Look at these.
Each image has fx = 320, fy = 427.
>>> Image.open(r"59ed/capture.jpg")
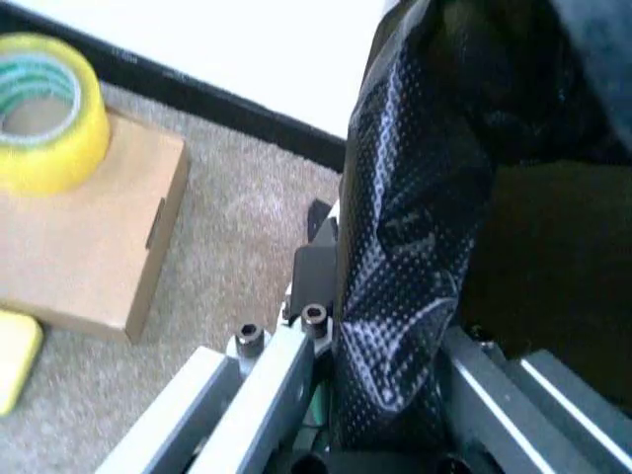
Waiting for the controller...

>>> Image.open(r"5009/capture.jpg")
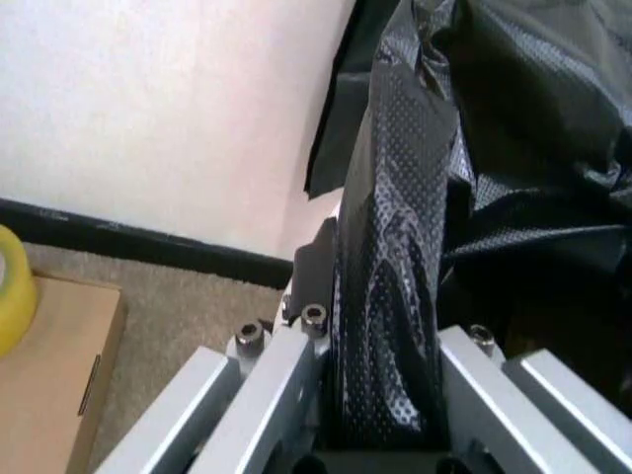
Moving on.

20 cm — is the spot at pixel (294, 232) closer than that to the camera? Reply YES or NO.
NO.
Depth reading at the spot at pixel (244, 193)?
That's 43.3 cm.
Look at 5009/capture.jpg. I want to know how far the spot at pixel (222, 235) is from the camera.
The camera is 47.6 cm from the spot at pixel (222, 235).
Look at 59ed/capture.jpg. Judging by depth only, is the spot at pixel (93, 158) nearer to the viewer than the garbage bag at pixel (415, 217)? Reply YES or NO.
NO.
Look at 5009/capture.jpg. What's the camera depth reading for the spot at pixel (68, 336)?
Close to 34.5 cm.
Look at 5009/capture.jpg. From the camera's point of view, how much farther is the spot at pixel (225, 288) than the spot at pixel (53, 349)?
Around 18.0 cm, I think.
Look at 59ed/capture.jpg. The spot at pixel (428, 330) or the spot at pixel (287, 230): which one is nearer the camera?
It's the spot at pixel (428, 330).
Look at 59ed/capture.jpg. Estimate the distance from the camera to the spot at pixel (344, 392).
Maybe 8.3 cm.
